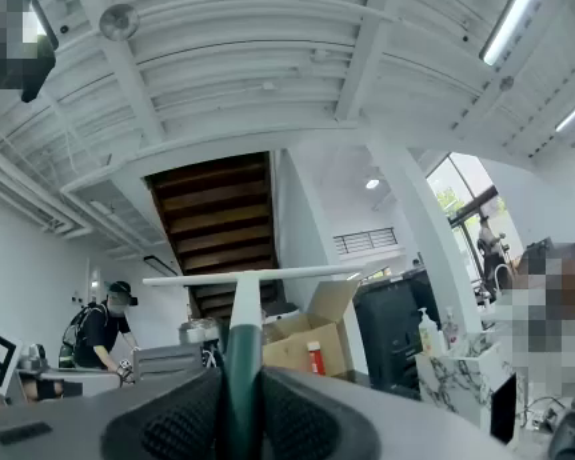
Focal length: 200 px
Answer this for the image: the dark green handle at [239, 368] closer to the camera than the spot at pixel [312, 323]? Return JSON.
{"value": true}

In the actual world, the spot at pixel [132, 255] is how far from the dark green handle at [239, 368], in m? Return JSON.
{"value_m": 3.50}

Work out how far the spot at pixel [144, 160] is from the camera's viewpoint. (in m) Return JSON.
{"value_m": 1.43}

Now find how far the spot at pixel [395, 246] is from the spot at pixel [335, 292]. (in m) Return JSON.
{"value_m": 5.46}

how far away is the spot at pixel [312, 323] from the spot at pixel [246, 191]
(in m) Return JSON.
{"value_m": 1.48}

I want to know how far the spot at pixel [132, 255] is from the camera. (in m) Return JSON.
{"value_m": 2.59}

Depth to the spot at pixel [335, 292], please. (in m) Return JSON.
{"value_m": 1.25}

The spot at pixel [246, 191] or the spot at pixel [395, 246]: which one is nearer the camera? Return JSON.
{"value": "spot at pixel [246, 191]"}

